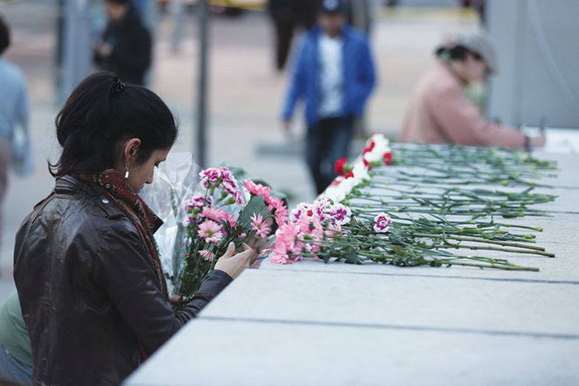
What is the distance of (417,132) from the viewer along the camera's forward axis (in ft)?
33.0

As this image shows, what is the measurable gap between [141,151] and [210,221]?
59 cm

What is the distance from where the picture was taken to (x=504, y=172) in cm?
690

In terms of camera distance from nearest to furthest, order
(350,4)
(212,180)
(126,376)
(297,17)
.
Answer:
(126,376)
(212,180)
(350,4)
(297,17)

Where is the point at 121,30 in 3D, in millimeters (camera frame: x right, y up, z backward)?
(-1481, 1429, -14045)

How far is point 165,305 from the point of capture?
4205 millimetres

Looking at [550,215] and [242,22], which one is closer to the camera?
[550,215]

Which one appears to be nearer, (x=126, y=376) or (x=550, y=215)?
(x=126, y=376)

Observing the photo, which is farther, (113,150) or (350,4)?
(350,4)

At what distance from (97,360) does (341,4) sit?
9789mm

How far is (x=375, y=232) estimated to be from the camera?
4.65m

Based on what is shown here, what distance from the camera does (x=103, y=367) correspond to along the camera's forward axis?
4.22 meters

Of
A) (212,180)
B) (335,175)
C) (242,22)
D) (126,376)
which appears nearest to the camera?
(126,376)

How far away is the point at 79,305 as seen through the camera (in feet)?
13.7

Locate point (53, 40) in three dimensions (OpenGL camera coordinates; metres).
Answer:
(-3.27, 2.10, -22.06)

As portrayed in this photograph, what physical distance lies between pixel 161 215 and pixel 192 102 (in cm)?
1812

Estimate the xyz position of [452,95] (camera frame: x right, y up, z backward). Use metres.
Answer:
(1.00, 0.60, -9.82)

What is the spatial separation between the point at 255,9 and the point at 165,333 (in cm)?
4359

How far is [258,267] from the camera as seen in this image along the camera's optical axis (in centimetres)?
451

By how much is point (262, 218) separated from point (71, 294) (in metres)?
0.89

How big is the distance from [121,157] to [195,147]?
12.7m

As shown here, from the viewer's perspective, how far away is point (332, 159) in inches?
527

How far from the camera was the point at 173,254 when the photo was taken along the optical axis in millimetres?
5089
